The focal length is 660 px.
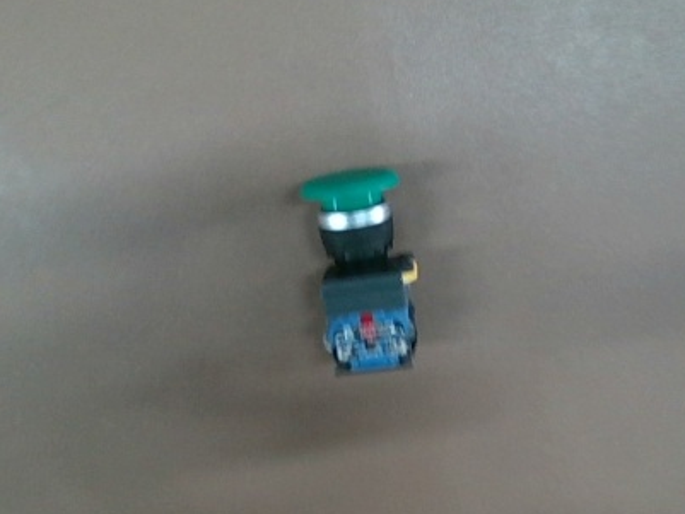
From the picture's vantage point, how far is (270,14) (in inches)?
10.52

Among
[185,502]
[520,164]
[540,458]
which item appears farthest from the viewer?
[185,502]

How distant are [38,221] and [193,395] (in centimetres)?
10.1

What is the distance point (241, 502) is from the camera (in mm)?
315

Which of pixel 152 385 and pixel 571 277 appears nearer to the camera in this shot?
pixel 571 277

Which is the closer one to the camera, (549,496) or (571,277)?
(571,277)

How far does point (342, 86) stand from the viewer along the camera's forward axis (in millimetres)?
270

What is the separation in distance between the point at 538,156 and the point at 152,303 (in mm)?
177

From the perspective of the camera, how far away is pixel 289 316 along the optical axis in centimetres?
29.3

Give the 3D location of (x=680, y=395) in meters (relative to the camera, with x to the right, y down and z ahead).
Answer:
(0.150, 0.061, 0.280)

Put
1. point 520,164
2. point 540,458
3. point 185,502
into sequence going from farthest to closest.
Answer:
point 185,502, point 540,458, point 520,164

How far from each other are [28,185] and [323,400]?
0.158m

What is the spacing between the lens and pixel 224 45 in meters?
0.272

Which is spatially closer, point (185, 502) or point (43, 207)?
point (43, 207)

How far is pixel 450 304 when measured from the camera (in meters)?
0.284

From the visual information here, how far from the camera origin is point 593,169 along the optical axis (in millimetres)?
265

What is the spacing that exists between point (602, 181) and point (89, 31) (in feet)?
0.704

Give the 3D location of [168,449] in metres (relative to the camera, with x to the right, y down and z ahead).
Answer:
(-0.082, 0.092, 0.312)

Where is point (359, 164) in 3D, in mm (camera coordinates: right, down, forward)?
(7, -37, 276)

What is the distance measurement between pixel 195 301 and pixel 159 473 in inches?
3.53

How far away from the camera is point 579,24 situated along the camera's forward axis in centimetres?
25.5

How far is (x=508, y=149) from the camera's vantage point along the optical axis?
26.7 centimetres

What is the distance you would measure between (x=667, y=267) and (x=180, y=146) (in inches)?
8.24
